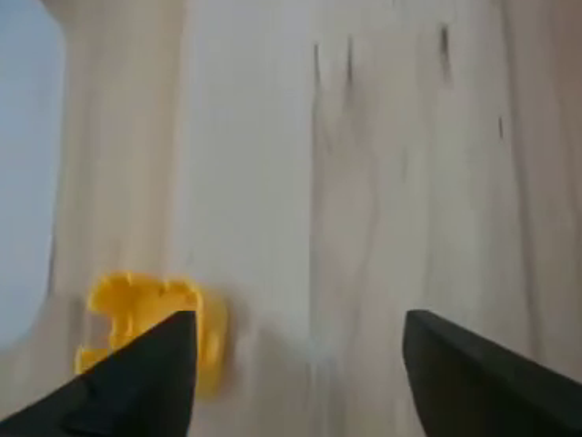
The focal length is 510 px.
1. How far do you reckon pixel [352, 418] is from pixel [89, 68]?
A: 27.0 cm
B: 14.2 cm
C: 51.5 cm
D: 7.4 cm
B: 14.2 cm
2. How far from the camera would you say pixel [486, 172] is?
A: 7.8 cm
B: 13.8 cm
B: 13.8 cm
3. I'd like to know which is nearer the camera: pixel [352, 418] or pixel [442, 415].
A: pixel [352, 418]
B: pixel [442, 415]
B: pixel [442, 415]
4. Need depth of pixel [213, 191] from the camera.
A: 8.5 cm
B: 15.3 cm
B: 15.3 cm
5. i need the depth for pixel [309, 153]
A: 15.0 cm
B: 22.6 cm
A: 15.0 cm
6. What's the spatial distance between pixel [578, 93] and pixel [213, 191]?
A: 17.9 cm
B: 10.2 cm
B: 10.2 cm
